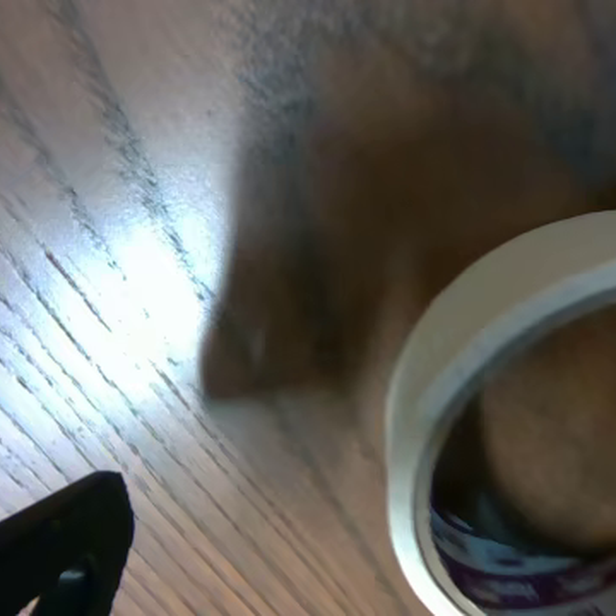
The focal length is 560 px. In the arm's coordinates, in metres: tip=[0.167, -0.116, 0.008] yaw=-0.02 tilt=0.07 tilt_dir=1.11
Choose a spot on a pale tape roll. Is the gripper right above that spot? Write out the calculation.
Pale tape roll: pixel (604, 257)
Spot straight below the gripper: (371, 430)
Error right in the picture ≈ 0.032 m
Error up in the picture ≈ 0.045 m
Picture right, in the arm's axes = (cos(yaw), sin(yaw)) = (cos(-0.02), sin(-0.02)) = (1.000, -0.020)
Picture up, in the arm's axes = (-sin(yaw), cos(yaw)) = (0.020, 1.000)
Move = error right × picture right + error up × picture up = 0.032 × (1.000, -0.020) + 0.045 × (0.020, 1.000) = (0.033, 0.044) m
Target = tip + move = (0.167, -0.116) + (0.033, 0.044) = (0.200, -0.072) m
Length of the move = √(0.033² + 0.044²) = 0.055 m
Lined up (within 0.02 m)? 0.055 ≥ 0.02, so no
